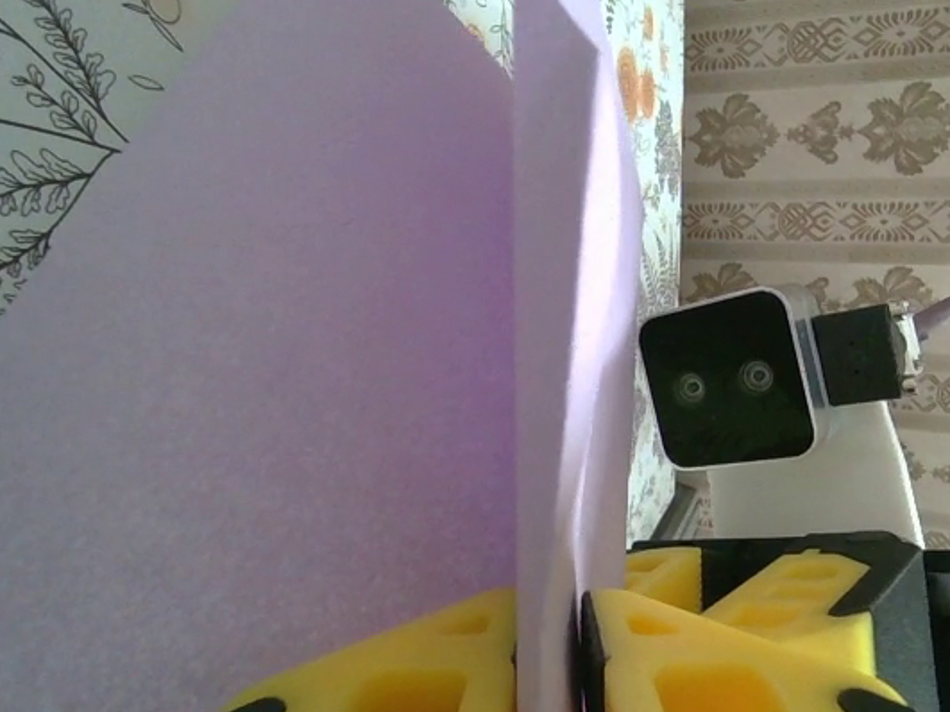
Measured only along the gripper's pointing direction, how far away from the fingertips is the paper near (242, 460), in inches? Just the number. 1.5
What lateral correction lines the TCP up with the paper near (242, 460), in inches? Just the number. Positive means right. -2.3
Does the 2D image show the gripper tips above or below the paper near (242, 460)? below
